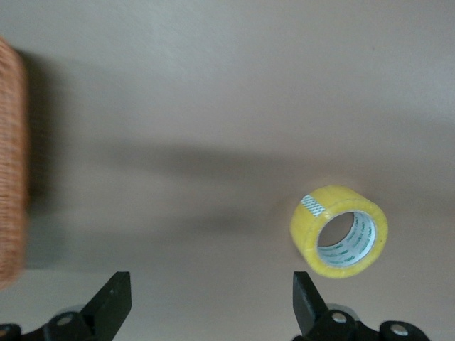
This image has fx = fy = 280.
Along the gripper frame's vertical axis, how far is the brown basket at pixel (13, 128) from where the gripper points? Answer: 94 mm up in the tool frame.
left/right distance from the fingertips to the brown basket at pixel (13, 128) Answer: It's 168 mm to the left.
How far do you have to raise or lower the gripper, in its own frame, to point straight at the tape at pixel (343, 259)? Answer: Move the gripper 68 mm down.
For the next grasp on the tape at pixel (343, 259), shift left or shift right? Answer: Right, no doubt.
